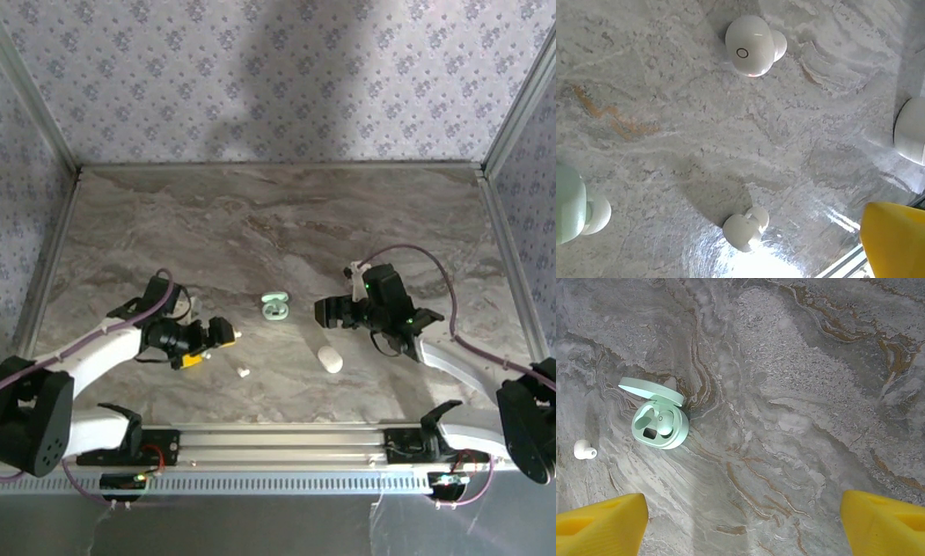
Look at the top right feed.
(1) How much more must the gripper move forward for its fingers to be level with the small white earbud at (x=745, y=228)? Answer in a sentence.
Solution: Only counting the approach direction, the small white earbud at (x=745, y=228) is forward of the fingertip plane by 4.0 centimeters.
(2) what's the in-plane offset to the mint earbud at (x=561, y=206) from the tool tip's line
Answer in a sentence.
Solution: Aligning the claw with the mint earbud at (x=561, y=206) in the gripper frame takes 3.5 centimeters to the left and 1.2 centimeters up.
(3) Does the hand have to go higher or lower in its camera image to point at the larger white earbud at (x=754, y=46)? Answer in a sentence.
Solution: For pointing at the larger white earbud at (x=754, y=46), the required shift in the wrist image is up.
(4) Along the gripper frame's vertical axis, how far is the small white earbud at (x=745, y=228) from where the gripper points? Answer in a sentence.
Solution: Viewed through the wrist-mounted camera, the small white earbud at (x=745, y=228) is displaced vertically from the gripper's boresight by 4.5 centimeters down.
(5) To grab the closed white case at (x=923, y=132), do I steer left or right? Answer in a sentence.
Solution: To line up with the closed white case at (x=923, y=132), the gripper must shift right.
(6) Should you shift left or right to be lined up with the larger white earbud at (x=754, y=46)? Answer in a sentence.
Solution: Relative to the gripper, the larger white earbud at (x=754, y=46) is on the right.
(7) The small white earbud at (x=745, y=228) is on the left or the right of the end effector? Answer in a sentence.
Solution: In this image, the small white earbud at (x=745, y=228) sits on the gripper's right.
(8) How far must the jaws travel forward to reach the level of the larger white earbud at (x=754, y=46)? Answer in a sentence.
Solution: Measured along the approach axis, the fingertips are short of the larger white earbud at (x=754, y=46) by 3.2 centimeters.
